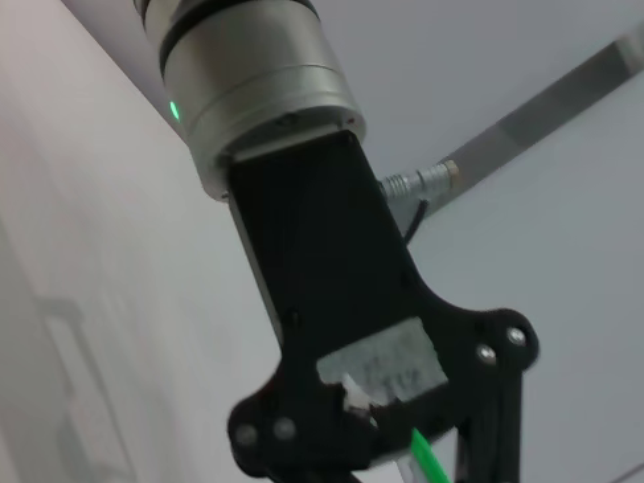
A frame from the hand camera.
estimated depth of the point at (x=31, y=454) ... 28.3 centimeters
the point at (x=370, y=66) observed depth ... 82.8 centimeters
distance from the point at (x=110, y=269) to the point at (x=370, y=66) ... 47.6 centimeters
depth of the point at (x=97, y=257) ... 41.8 centimeters
